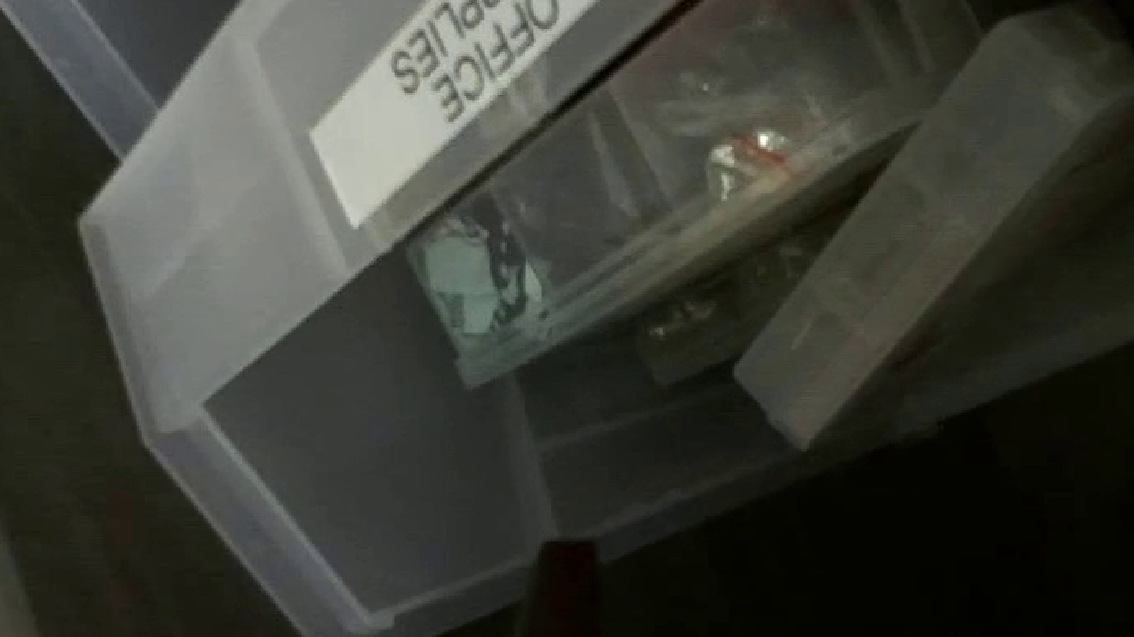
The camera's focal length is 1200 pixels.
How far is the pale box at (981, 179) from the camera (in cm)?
23.3
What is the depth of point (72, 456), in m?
0.253
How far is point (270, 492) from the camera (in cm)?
26.4
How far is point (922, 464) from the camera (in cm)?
43.9
